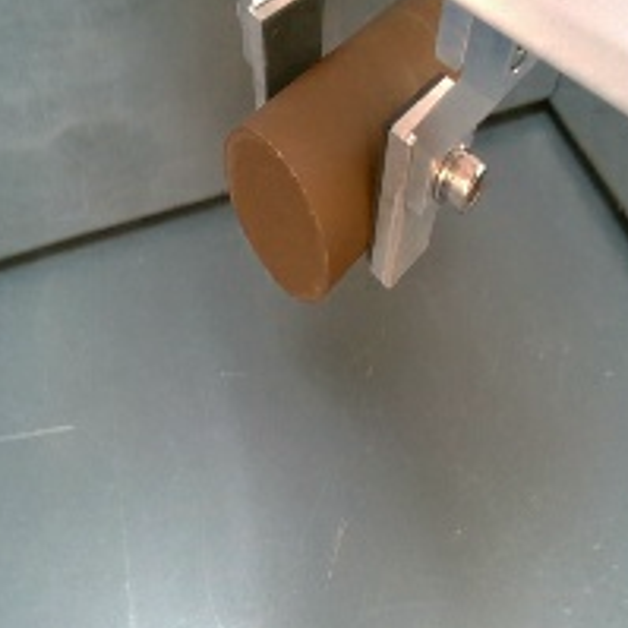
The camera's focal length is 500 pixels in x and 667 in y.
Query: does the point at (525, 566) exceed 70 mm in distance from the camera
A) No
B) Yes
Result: B
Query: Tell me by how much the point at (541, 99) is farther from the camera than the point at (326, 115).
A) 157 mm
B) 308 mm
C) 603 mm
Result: A
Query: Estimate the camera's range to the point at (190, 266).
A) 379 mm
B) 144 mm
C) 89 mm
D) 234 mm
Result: D
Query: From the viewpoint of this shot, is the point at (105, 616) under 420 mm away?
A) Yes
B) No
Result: A
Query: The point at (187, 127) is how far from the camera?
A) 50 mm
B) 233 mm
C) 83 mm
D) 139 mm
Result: B
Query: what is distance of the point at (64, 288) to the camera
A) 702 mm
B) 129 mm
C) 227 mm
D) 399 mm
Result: C
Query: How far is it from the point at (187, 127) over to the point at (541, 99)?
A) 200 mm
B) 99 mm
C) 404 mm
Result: A
